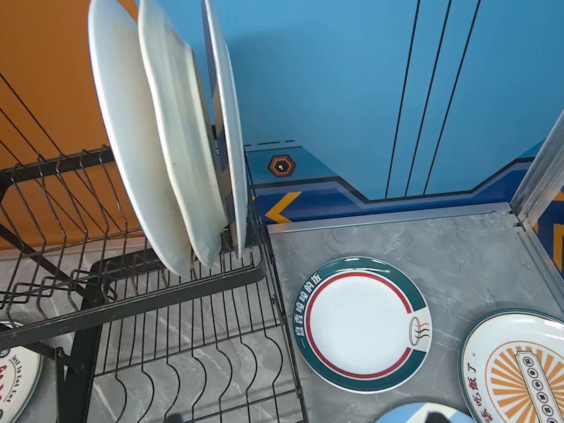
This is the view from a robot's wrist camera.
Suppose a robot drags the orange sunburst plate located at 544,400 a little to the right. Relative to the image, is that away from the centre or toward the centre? Away from the centre
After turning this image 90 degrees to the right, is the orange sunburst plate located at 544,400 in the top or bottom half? Bottom
